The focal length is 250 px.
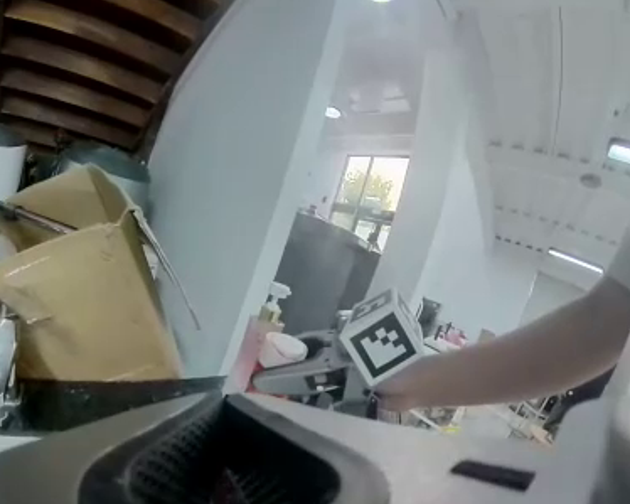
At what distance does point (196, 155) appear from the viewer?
51.10 inches

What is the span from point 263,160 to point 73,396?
0.888 m

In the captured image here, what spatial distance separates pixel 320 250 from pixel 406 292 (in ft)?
1.814

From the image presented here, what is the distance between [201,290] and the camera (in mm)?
978

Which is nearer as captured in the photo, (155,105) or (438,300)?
(155,105)

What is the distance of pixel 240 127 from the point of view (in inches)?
41.20

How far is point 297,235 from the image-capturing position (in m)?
1.049

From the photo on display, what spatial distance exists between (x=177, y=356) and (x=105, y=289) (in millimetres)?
274

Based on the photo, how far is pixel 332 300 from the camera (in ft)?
4.405

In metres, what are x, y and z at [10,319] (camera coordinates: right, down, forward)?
(-0.354, 0.079, 0.153)

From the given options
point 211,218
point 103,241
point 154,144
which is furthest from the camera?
point 154,144

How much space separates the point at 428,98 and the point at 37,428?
208.1 centimetres

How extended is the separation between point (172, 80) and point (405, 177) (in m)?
1.660

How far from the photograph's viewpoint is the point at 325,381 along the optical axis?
0.270 meters

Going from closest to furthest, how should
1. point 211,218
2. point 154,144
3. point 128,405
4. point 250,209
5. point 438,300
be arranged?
point 128,405 < point 250,209 < point 211,218 < point 154,144 < point 438,300

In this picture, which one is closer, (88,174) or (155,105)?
(88,174)

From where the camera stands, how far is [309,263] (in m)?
1.113

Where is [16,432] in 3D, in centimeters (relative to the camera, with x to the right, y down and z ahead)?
(-35.4, 23.6, 12.4)

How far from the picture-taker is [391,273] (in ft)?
4.728

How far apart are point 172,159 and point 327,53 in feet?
4.213

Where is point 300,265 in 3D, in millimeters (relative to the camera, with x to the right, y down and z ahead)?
(-58, 56, 1084)

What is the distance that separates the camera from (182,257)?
3.760 ft

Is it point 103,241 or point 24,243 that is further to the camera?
point 24,243
